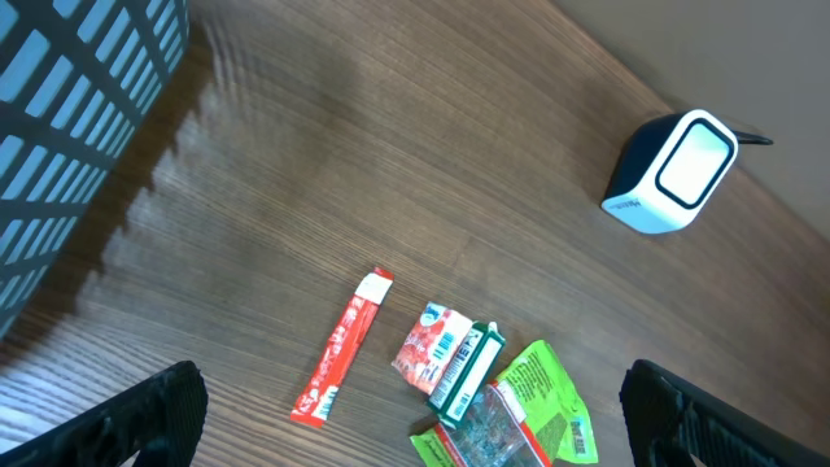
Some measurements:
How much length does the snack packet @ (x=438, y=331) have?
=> 3 inches
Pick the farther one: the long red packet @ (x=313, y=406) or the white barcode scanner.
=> the white barcode scanner
